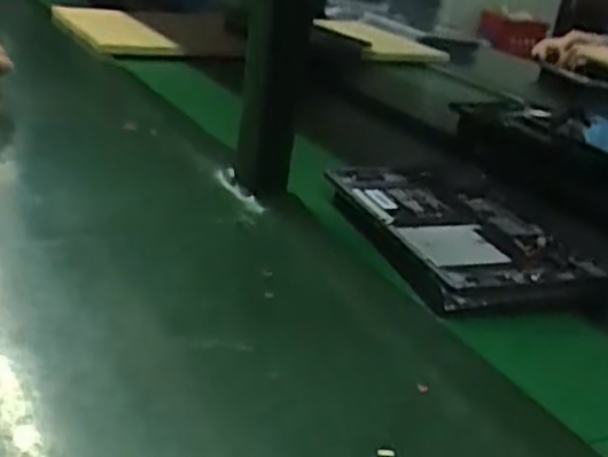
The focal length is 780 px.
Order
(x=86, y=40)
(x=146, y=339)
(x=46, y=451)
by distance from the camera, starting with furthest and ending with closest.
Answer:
(x=86, y=40) > (x=146, y=339) > (x=46, y=451)

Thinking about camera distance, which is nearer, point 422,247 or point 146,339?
point 146,339

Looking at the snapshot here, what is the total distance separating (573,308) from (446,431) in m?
0.227

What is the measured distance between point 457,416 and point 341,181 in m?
0.375

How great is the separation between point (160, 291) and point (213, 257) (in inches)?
3.17

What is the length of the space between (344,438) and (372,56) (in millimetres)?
1140

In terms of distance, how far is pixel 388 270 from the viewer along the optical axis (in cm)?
63.3

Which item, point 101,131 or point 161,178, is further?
point 101,131

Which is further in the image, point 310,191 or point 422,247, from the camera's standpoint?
point 310,191

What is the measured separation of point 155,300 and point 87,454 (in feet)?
0.513

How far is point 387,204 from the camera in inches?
29.11

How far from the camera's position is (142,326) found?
1.700ft

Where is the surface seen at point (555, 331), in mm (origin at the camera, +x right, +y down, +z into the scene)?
(199, 81, 627)

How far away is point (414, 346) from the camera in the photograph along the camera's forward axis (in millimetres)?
561

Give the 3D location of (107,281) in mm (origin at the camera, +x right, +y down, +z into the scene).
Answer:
(-149, 40, 587)

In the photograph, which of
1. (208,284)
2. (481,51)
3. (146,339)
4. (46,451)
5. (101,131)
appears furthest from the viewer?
(481,51)

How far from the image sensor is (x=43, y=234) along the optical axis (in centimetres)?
65.4

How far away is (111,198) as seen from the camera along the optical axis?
715 mm

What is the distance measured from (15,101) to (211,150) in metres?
0.309

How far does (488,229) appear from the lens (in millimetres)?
718

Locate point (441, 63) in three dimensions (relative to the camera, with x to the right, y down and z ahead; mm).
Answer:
(280, -337, 1633)

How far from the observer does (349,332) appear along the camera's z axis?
562mm

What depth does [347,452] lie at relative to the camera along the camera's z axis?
17.18 inches
